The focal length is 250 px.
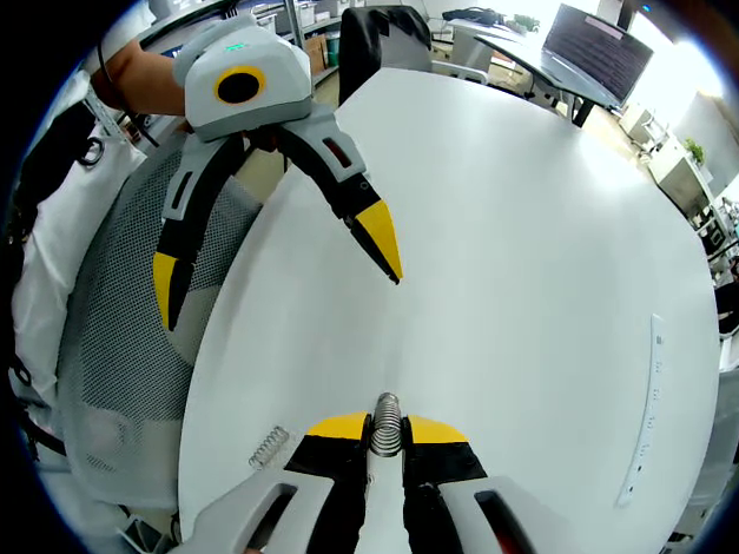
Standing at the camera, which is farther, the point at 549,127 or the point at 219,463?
the point at 549,127

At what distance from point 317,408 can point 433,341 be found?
0.12m

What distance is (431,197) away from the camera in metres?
0.27

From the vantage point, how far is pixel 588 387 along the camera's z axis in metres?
0.17

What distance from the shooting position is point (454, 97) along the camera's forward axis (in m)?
0.36

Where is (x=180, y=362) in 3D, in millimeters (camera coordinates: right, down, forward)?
(-228, 96, 223)

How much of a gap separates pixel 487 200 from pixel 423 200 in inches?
3.09

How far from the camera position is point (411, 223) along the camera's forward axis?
25.5 cm

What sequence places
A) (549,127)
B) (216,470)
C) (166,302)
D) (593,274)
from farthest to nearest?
(549,127) → (593,274) → (216,470) → (166,302)

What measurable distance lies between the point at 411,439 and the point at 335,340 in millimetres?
143

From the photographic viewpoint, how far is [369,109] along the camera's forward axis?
1.144 feet

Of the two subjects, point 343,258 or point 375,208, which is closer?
point 375,208

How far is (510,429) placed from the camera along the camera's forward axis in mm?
170

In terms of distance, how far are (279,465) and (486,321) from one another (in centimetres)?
23.7

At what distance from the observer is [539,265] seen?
0.750ft

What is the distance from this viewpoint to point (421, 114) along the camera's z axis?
0.34 m

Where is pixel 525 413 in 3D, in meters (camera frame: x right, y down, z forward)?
(0.145, 0.125, 0.175)

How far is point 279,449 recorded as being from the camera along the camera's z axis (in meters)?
0.18

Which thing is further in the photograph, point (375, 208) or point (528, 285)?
point (528, 285)

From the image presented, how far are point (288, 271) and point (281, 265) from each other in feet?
0.04

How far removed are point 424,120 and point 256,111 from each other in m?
0.31

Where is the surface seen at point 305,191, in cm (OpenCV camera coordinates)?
(-7.7, -10.3, 28.2)

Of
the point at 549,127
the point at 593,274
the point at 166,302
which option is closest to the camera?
the point at 166,302
